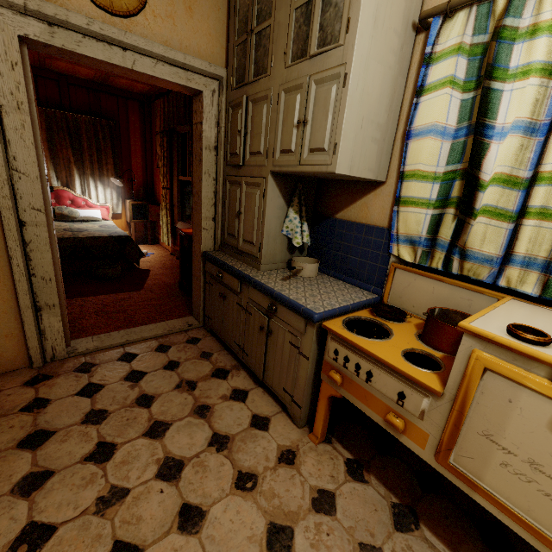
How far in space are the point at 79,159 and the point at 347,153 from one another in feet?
18.5

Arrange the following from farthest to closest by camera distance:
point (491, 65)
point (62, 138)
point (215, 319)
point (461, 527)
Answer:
point (62, 138) → point (215, 319) → point (461, 527) → point (491, 65)

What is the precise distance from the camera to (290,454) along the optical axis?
1.58 meters

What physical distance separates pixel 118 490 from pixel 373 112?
2327mm

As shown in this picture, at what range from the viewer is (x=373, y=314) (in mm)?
1661

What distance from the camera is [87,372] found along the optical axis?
2.06m

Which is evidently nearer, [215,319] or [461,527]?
[461,527]

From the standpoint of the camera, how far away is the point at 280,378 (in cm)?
184

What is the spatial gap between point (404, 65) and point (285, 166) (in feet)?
2.79

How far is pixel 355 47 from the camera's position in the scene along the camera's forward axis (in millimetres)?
1319

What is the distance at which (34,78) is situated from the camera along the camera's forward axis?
452cm

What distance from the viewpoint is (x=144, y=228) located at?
20.1 feet

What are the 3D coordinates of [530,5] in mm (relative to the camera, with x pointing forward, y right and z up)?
(1144, 1052, 1120)

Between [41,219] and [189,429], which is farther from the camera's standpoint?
[41,219]

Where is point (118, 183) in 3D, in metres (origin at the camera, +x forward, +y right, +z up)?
(5.35, -3.05, 1.80)

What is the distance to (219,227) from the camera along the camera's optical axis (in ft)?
8.55

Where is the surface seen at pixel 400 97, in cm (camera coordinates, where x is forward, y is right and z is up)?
(162, 73, 105)

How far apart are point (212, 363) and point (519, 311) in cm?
201

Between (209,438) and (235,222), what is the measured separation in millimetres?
1598

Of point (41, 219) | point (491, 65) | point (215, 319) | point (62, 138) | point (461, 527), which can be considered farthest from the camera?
point (62, 138)

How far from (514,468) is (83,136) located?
6.72m

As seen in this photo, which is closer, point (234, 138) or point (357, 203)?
point (357, 203)

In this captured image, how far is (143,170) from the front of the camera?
5.84 m
